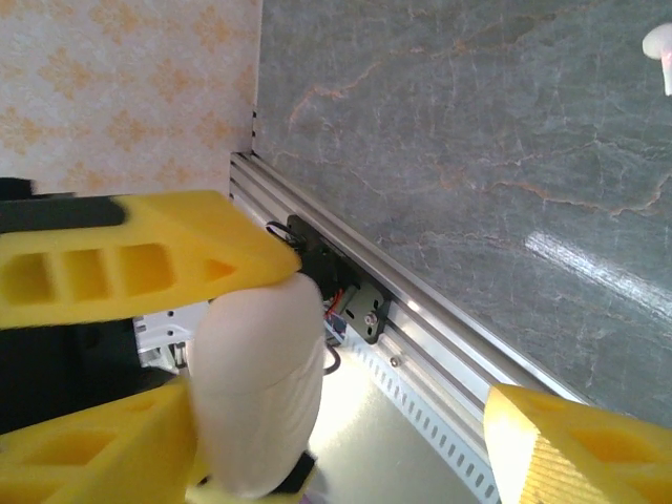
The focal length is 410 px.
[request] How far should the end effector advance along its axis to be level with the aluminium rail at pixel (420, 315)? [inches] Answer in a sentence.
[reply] Projected onto the approach axis, the distance from the fingertips to the aluminium rail at pixel (420, 315) comes to 9.7in.
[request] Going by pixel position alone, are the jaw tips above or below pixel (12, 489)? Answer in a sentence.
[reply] In the image, the jaw tips are above pixel (12, 489).
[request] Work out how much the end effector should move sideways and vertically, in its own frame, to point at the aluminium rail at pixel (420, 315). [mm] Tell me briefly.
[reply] You'd move 74mm right and 150mm down.
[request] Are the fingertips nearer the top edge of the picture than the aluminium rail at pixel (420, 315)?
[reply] No.
